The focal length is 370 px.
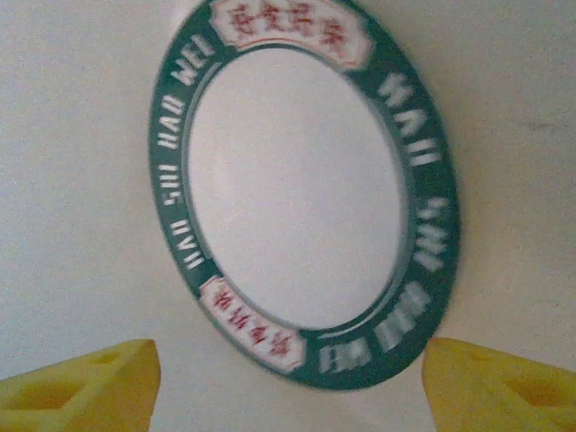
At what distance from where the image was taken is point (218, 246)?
22.4 cm

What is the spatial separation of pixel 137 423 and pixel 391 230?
0.110m

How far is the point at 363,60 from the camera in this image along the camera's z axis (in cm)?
14.0

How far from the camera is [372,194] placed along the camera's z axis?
15.4 cm

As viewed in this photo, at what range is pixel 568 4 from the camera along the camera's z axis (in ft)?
0.332

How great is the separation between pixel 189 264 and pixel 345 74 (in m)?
0.150

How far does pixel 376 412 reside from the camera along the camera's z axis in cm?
18.0

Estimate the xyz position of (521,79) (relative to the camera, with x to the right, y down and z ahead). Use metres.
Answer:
(0.070, -0.041, 0.112)

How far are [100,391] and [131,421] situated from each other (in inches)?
0.64

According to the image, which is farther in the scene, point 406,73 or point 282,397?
point 282,397

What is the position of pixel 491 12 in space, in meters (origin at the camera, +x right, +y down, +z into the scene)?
(0.062, -0.062, 0.113)

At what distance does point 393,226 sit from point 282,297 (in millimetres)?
75

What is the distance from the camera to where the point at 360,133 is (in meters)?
0.152

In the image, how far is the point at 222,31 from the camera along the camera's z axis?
0.616 ft

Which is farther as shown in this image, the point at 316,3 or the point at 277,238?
the point at 277,238

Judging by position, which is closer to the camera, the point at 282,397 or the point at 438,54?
the point at 438,54

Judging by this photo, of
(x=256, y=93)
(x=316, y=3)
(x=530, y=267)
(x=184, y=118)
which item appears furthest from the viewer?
(x=184, y=118)

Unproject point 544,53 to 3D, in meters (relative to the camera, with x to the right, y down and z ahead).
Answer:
(0.073, -0.047, 0.107)

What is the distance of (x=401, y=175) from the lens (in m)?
0.143

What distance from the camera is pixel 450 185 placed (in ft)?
0.416

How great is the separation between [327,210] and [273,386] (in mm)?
131

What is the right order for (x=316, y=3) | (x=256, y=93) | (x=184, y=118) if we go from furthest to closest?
(x=184, y=118)
(x=256, y=93)
(x=316, y=3)

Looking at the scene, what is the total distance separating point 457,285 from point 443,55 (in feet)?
0.269
